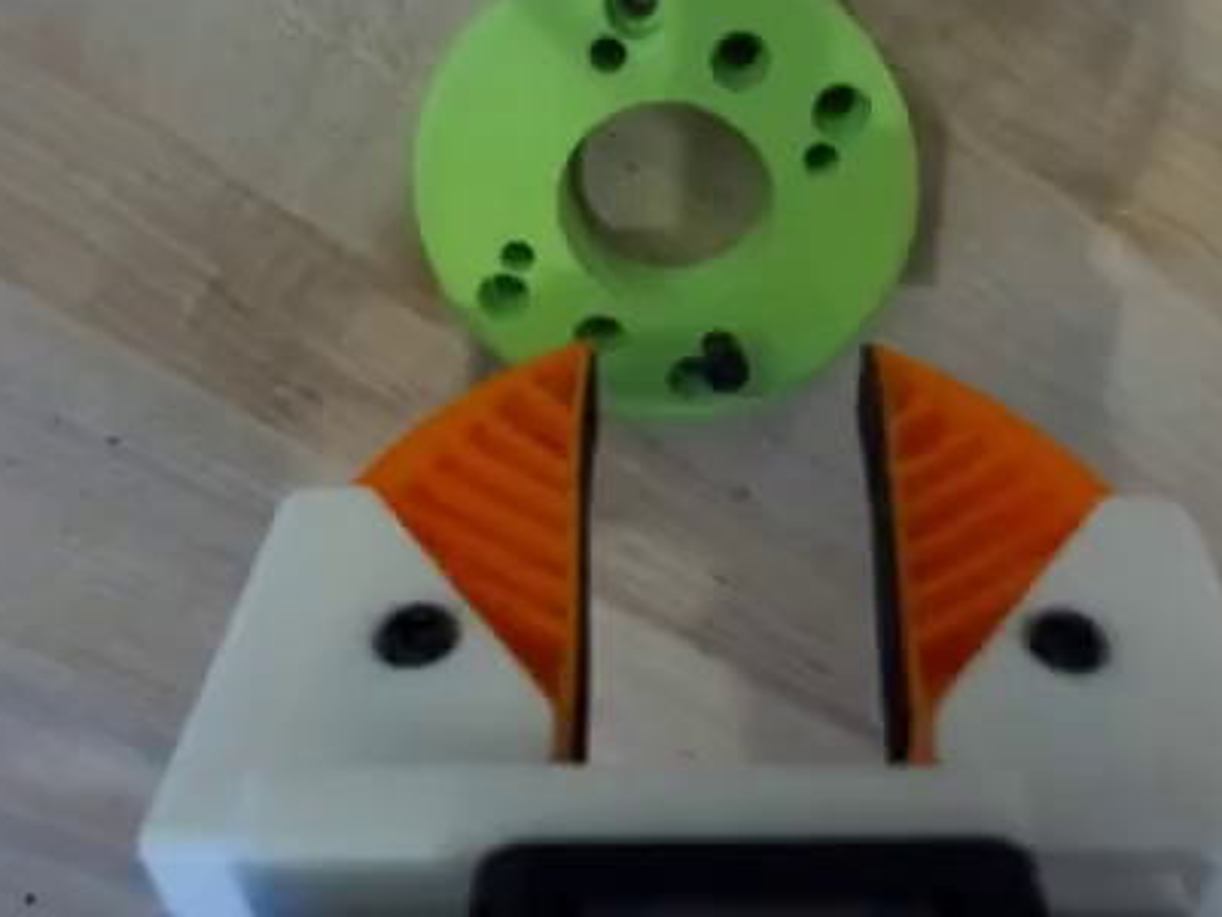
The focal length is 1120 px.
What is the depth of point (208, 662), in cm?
26.9
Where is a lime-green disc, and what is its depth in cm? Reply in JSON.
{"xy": [656, 19], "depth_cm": 18.4}
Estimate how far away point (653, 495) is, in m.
0.248
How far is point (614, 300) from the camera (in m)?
0.203
